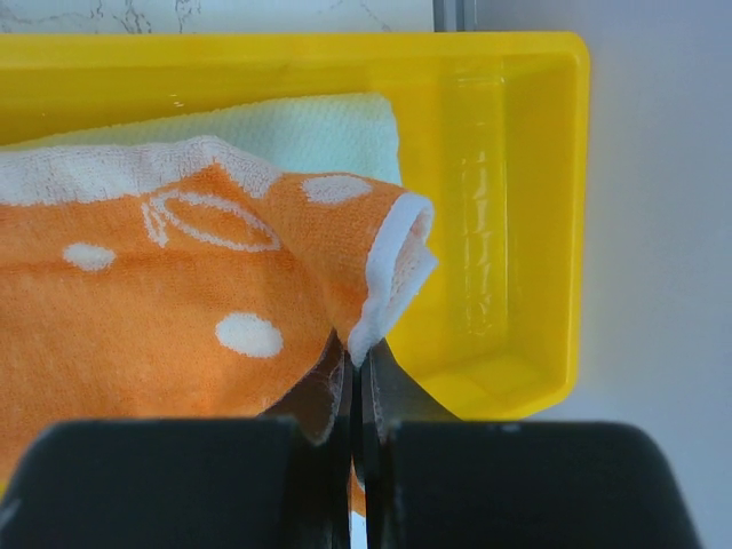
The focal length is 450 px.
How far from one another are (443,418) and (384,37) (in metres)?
0.196

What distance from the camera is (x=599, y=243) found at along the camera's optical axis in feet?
0.963

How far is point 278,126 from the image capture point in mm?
236

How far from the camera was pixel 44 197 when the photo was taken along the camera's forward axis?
156 millimetres

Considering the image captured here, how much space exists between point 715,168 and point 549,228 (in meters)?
0.100

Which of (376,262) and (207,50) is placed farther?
(207,50)

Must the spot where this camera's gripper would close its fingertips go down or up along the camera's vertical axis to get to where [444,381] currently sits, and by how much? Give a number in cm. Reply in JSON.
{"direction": "down", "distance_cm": 5.9}

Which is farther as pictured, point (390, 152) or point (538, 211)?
point (538, 211)

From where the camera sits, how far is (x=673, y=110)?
23.7 cm

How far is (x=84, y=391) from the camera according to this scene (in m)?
0.172

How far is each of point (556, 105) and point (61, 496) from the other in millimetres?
314

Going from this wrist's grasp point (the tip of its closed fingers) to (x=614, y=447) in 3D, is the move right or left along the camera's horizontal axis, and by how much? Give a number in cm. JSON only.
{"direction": "right", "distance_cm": 2.1}

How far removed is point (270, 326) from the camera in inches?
6.98

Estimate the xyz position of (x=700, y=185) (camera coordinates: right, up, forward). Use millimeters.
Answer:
(177, 47, 233)

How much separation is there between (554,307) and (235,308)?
23.5cm

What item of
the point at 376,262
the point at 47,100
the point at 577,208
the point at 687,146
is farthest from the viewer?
the point at 577,208

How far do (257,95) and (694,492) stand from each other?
348mm

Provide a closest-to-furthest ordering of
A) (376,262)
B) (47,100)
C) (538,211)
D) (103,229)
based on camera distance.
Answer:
1. (376,262)
2. (103,229)
3. (47,100)
4. (538,211)

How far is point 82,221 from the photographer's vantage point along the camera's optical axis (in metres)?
0.162

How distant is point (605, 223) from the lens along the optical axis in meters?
0.286

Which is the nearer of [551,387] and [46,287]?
[46,287]

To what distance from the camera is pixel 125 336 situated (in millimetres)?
175

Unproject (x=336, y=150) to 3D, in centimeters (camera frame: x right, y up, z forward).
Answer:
(-1.5, 6.9, 24.7)

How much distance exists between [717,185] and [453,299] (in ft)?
0.565

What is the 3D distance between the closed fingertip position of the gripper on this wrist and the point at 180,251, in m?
0.080

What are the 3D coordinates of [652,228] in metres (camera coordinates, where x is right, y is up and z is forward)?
(0.170, 0.028, 0.260)

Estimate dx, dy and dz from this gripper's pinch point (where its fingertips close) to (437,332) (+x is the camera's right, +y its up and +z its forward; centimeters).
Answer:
(5.8, -2.2, 19.1)
